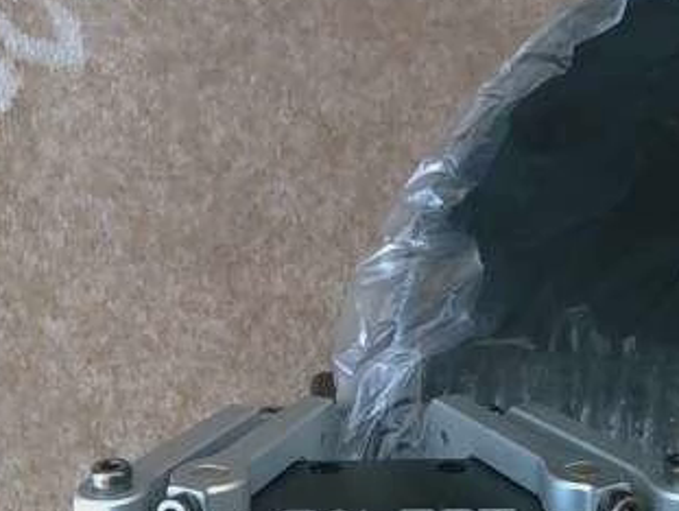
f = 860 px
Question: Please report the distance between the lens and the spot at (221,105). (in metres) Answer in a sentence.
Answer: The camera sees the spot at (221,105) at a depth of 0.448 metres.

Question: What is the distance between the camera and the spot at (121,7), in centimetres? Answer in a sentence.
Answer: The spot at (121,7) sits 44.9 centimetres from the camera.

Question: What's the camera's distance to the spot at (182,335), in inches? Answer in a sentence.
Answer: The z-distance from the camera to the spot at (182,335) is 16.9 inches.

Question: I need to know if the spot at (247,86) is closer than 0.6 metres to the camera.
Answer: Yes

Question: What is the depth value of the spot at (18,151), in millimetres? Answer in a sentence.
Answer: The spot at (18,151) lies at roughly 430 millimetres from the camera.

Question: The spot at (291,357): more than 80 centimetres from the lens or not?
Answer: No

